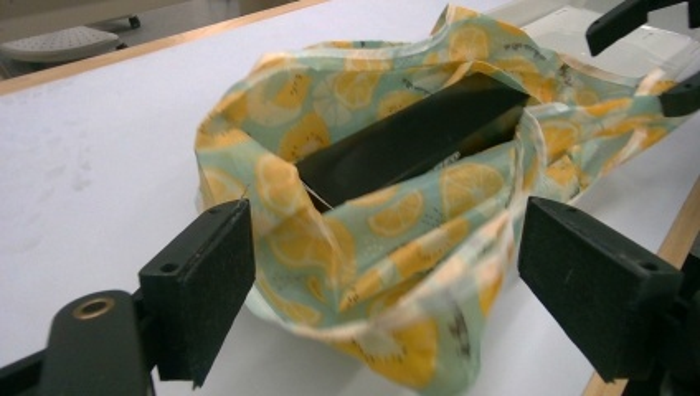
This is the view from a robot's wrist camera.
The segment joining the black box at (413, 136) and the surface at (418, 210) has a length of 6 centimetres.
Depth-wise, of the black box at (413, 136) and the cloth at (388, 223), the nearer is the cloth.
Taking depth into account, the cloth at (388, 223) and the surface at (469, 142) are 9 centimetres apart.
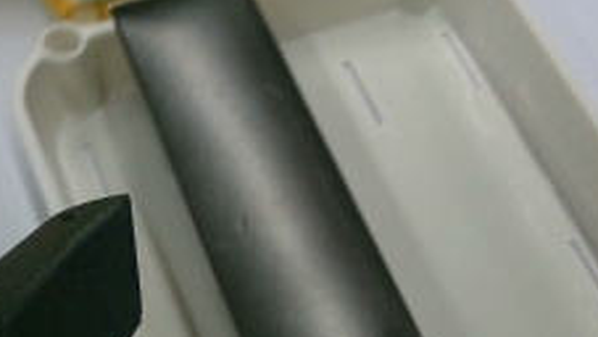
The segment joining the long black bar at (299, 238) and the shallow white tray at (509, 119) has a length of 14 centimetres.
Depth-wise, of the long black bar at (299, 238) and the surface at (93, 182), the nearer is the long black bar at (299, 238).
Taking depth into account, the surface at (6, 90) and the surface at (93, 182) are 6 centimetres apart.
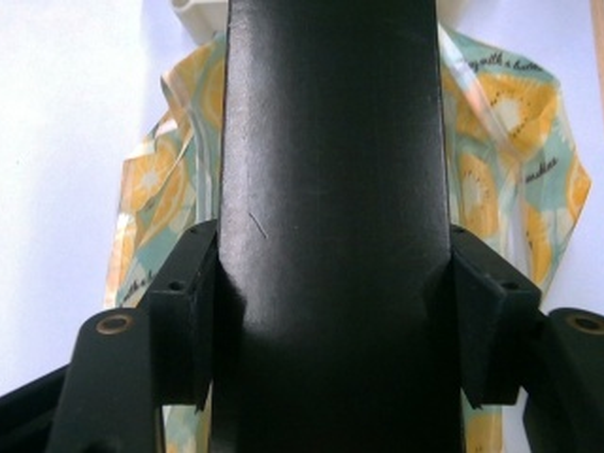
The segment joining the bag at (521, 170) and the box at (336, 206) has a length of 14 centimetres.
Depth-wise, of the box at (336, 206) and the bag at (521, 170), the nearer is the box.
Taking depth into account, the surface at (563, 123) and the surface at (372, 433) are 17 centimetres apart.
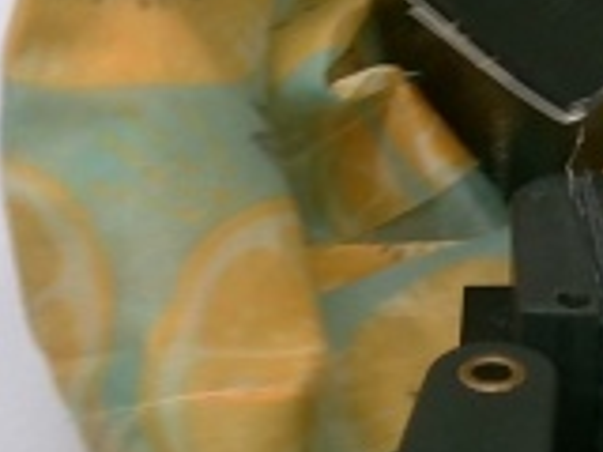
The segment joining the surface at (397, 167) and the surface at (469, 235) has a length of 2 centimetres.
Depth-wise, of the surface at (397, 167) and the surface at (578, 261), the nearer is the surface at (578, 261).
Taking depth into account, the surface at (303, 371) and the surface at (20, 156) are 5 centimetres apart.
